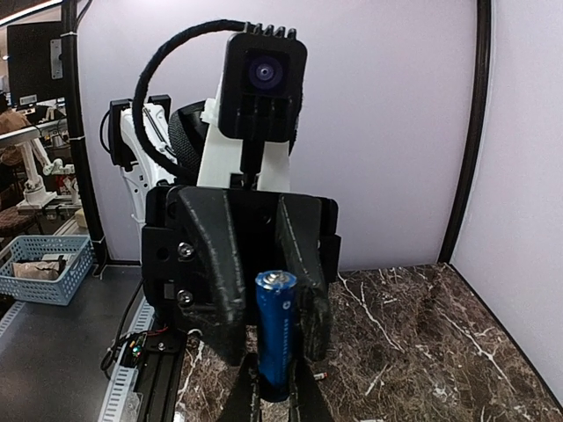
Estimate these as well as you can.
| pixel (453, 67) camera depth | 0.616m |
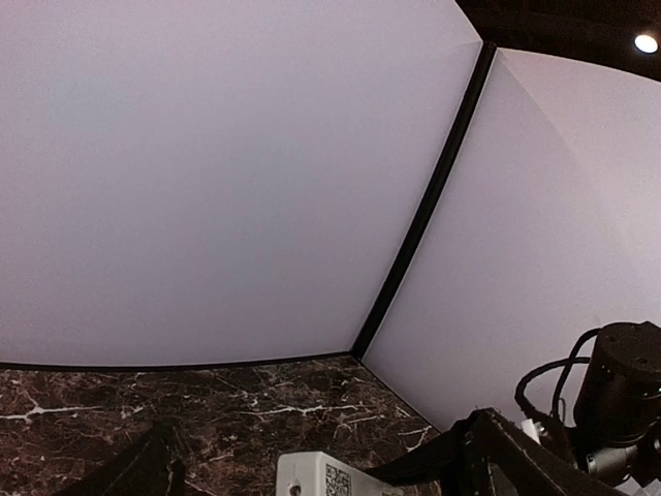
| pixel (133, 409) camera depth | 0.460m |
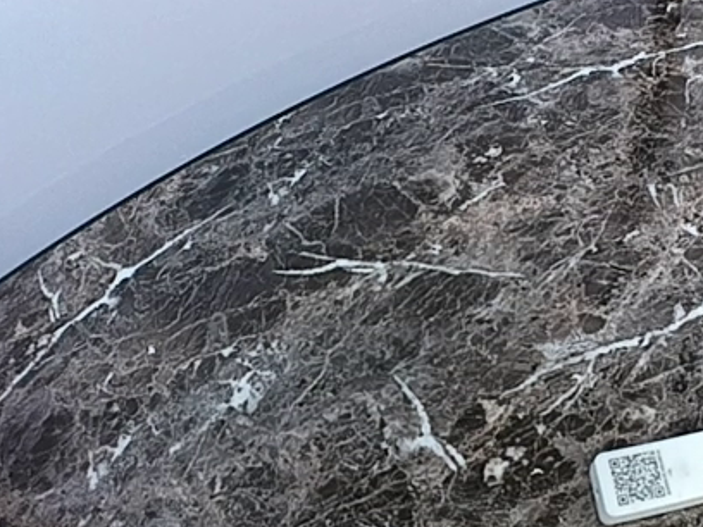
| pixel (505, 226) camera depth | 0.403m |
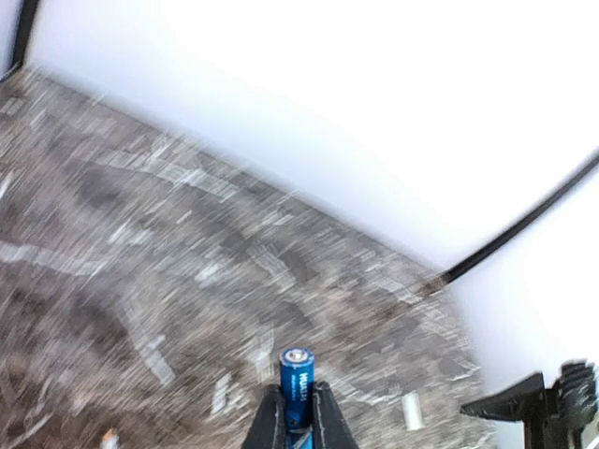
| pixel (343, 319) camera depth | 0.478m |
